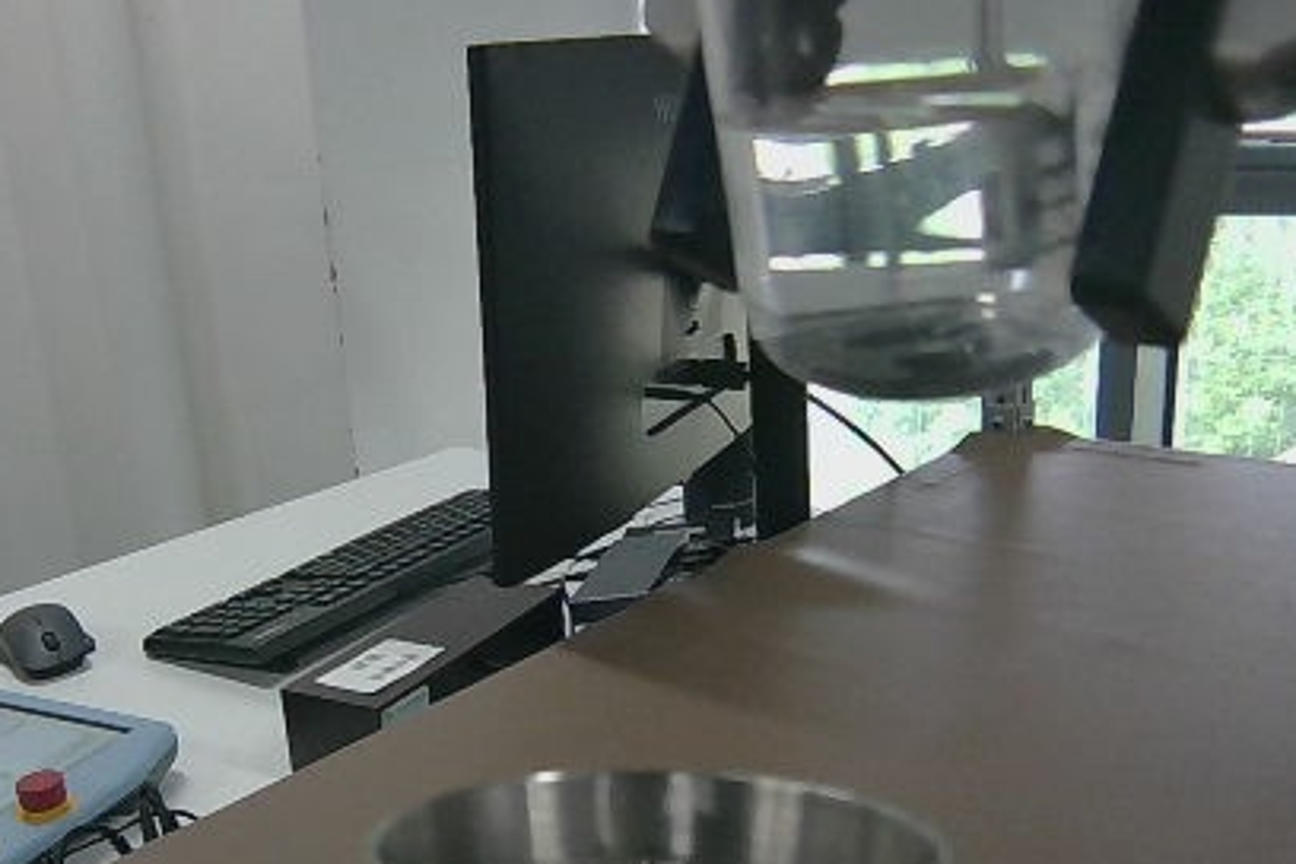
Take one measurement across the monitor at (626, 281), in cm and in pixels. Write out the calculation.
Actual size ≈ 31.3 cm
Opposite edges: (614, 36), (638, 509)
Size in the image = √((638 - 614)² + (509 - 36)²) = 474 px
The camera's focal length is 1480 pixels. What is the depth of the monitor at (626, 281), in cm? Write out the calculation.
Distance from the camera = focal length · actual size / size in the image = 1480 · 31.3 / 474 = 97.7 cm
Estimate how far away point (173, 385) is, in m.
2.562
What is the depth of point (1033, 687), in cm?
79.9
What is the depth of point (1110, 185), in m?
0.222
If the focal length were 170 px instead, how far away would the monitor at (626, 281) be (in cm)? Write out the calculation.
Distance from the camera = focal length · actual size / size in the image = 170 · 31.3 / 474 = 11.2 cm
